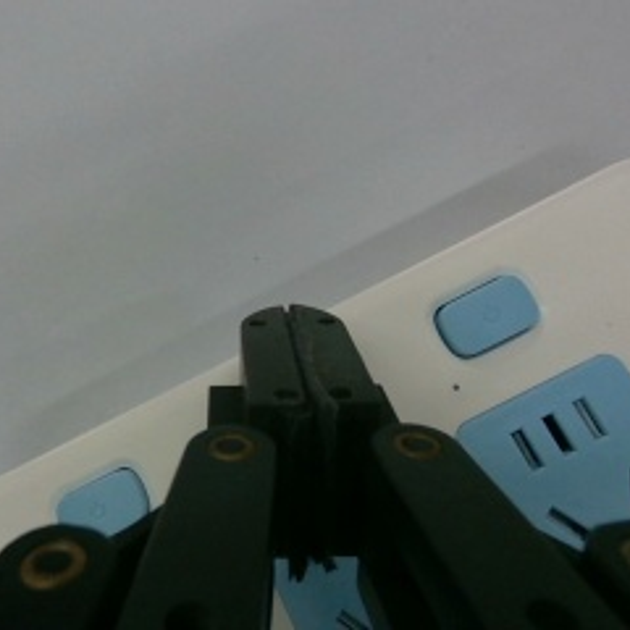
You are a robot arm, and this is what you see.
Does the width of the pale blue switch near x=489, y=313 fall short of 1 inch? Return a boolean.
true

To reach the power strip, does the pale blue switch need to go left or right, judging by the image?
right

